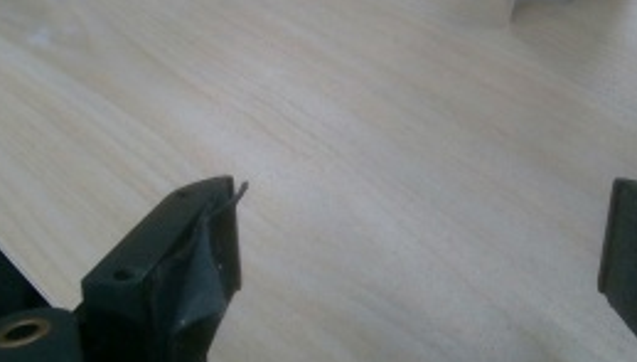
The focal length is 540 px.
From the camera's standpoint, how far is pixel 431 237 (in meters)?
0.143

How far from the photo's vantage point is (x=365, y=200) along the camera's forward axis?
0.152 m

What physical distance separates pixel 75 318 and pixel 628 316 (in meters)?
0.084

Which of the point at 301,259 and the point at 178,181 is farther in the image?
the point at 178,181

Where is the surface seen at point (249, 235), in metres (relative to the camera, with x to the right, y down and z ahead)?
(-0.019, 0.015, 0.153)

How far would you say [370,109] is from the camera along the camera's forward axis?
0.168 m

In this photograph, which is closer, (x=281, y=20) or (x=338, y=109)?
(x=338, y=109)

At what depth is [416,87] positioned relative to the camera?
0.169 m

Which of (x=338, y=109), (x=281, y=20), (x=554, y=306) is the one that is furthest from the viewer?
(x=281, y=20)

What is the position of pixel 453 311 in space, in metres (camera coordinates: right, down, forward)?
(0.034, 0.033, 0.132)

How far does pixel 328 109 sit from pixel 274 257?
5.1 centimetres

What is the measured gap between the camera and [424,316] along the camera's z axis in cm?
13.2

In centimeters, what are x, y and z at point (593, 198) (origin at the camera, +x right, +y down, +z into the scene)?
(7.5, 0.5, 13.9)

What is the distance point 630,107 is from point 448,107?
0.179 ft

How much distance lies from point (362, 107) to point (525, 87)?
0.051m

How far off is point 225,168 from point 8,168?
7.3 centimetres

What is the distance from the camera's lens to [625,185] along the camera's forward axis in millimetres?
86

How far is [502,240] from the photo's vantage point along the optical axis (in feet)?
0.454

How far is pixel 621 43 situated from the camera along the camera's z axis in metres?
0.165

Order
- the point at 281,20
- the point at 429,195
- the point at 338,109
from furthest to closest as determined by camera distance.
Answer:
1. the point at 281,20
2. the point at 338,109
3. the point at 429,195

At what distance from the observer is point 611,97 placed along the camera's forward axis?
0.509 feet

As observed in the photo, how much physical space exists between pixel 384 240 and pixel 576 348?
0.054 m

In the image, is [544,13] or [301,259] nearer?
[301,259]
